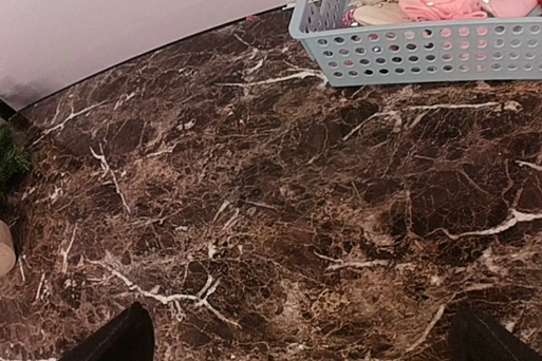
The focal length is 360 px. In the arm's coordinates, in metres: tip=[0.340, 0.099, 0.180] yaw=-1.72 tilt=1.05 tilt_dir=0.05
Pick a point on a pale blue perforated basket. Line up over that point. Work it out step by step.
Pale blue perforated basket: at (534, 48)
Going straight down, the gripper lands at: (381, 343)
Gap right in the image ~ 0.162 m
Gap up in the image ~ 0.197 m
Image right, in the arm's axes = (cos(yaw), sin(yaw)) = (cos(-1.72), sin(-1.72)) = (-0.149, -0.989)
Image up, in the arm's axes = (-sin(yaw), cos(yaw)) = (0.989, -0.149)
Move = gap right * image right + gap up * image up = 0.162 * (-0.149, -0.989) + 0.197 * (0.989, -0.149) = (0.171, -0.190) m
Target = tip + move = (0.340, 0.099) + (0.171, -0.190) = (0.511, -0.091) m
Distance to move = sqrt(0.171**2 + (-0.190)**2) = 0.256 m
Already lined up (within 0.02 m)? 0.256 >= 0.02, so no
